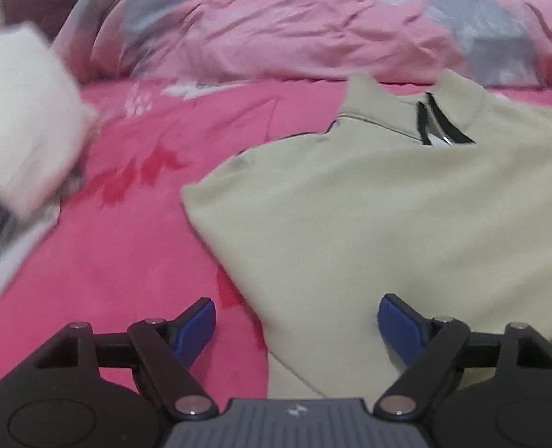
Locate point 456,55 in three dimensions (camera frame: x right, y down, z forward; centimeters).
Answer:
(25.4, -24.1, 40.4)

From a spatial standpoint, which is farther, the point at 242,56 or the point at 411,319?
the point at 242,56

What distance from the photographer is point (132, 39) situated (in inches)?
24.61

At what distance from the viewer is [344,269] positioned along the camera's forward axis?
162 millimetres

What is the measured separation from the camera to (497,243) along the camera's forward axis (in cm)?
16.2

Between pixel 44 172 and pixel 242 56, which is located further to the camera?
pixel 242 56

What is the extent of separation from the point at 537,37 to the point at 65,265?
2.195ft

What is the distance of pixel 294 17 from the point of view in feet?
1.658

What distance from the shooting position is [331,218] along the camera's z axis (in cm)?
19.8

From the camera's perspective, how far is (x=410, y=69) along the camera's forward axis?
0.421 m

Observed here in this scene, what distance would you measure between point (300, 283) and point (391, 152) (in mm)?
132

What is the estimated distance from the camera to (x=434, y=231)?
178mm

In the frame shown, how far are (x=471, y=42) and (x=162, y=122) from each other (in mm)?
450

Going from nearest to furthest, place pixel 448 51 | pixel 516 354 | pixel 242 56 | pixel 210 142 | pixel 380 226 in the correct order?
pixel 516 354, pixel 380 226, pixel 210 142, pixel 448 51, pixel 242 56

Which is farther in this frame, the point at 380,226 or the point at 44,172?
the point at 44,172

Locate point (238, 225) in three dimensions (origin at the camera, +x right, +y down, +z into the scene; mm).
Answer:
(-22, 1, 205)

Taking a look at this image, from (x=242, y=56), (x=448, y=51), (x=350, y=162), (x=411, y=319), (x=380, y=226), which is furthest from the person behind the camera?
(x=242, y=56)

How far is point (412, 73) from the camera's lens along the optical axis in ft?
1.382

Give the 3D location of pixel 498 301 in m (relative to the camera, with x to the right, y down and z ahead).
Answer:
(0.098, 0.035, 0.128)

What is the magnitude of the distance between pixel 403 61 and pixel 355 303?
39.9cm

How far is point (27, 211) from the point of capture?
242mm

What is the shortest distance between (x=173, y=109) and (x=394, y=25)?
1.103 ft

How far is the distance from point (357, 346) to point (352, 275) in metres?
0.038
